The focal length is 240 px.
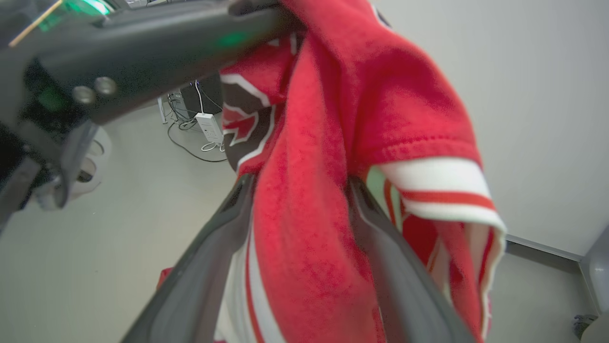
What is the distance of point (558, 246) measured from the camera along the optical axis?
21.19 inches

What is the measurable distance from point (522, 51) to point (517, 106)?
0.355 ft

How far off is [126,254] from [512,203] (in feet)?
3.709

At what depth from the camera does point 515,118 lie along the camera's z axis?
482 millimetres

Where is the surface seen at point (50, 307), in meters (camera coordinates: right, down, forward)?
(-0.717, 0.391, 0.605)

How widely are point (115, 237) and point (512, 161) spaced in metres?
1.220

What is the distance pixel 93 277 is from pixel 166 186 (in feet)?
1.501

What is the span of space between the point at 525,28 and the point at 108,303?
116.2 centimetres

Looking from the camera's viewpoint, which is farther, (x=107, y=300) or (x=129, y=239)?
(x=129, y=239)

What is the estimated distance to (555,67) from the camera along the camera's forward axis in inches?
16.14

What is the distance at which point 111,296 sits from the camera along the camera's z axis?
2.060 feet

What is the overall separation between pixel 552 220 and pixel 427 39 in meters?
0.521

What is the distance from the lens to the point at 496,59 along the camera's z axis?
0.457 meters

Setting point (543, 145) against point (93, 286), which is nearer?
point (543, 145)

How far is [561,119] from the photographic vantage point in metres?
0.438

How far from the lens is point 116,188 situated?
42.65 inches

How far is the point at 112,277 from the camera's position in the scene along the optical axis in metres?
0.678

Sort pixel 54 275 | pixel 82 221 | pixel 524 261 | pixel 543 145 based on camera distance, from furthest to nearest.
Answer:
pixel 82 221 → pixel 54 275 → pixel 524 261 → pixel 543 145

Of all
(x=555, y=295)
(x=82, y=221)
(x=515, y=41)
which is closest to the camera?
(x=515, y=41)

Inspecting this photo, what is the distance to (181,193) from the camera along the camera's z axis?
3.321ft

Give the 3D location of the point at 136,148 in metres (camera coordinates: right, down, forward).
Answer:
(-1.060, -0.135, 1.452)

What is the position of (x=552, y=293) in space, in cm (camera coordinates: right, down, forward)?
(61.5, 30.7, 53.2)
